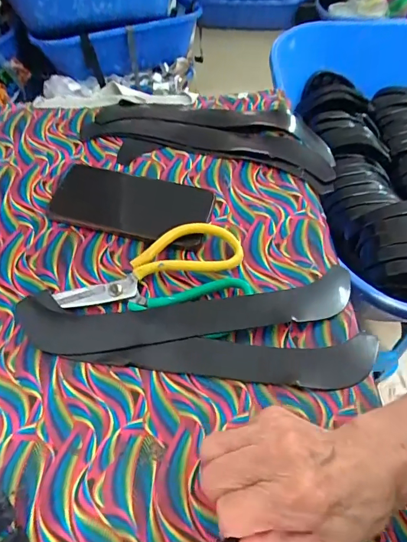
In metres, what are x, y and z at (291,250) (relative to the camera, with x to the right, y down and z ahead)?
(0.086, -0.020, 0.397)

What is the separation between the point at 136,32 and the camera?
174.4 centimetres

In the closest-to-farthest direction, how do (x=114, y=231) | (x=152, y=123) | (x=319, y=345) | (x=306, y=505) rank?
(x=306, y=505)
(x=319, y=345)
(x=114, y=231)
(x=152, y=123)

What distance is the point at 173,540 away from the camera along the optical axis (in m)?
0.27

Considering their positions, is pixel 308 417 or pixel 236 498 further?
pixel 308 417

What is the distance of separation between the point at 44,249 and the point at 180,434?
0.22 meters

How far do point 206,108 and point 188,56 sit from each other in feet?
4.56

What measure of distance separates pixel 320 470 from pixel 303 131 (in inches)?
16.06

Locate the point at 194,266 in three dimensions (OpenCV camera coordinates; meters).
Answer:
(-0.008, -0.004, 0.373)

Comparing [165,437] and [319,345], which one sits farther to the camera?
[319,345]

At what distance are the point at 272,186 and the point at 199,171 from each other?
0.08 m

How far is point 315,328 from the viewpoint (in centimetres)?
34.8

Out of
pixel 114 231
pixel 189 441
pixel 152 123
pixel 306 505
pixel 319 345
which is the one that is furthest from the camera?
pixel 152 123

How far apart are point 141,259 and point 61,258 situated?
0.08 meters

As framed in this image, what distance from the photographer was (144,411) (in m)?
0.32

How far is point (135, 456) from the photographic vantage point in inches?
11.68

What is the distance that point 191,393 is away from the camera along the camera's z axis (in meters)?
0.32

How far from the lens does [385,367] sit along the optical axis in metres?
0.96

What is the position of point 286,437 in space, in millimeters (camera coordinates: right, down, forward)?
(46, 93, 223)

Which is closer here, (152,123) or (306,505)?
(306,505)

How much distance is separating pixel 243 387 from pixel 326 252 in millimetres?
160

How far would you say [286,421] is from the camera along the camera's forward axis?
23.8 centimetres

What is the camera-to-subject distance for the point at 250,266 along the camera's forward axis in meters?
0.39
